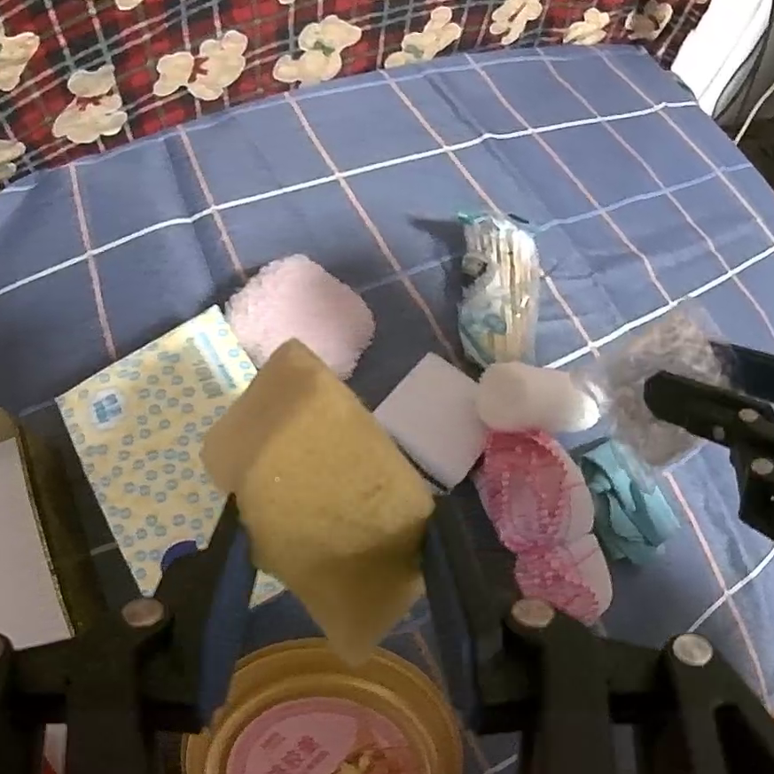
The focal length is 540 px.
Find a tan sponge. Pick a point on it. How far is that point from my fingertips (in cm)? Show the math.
Where the fingertips would meet: at (338, 513), depth ≈ 13.1 cm
Tan sponge: at (332, 502), depth ≈ 11.1 cm
Forward = object depth − fingertip depth = 11.1 − 13.1 = -2.0 cm
Right of the fingertips ≈ -0.1 cm
Down from the fingertips ≈ -0.8 cm
Distance = √(forward² + right² + down²) = √((-2.0)² + (-0.1)² + (-0.8)²) = 2.2 cm
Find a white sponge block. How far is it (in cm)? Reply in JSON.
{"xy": [431, 410], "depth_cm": 26.4}
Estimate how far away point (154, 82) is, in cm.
34.4
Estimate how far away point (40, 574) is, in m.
0.234
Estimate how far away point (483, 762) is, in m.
0.214
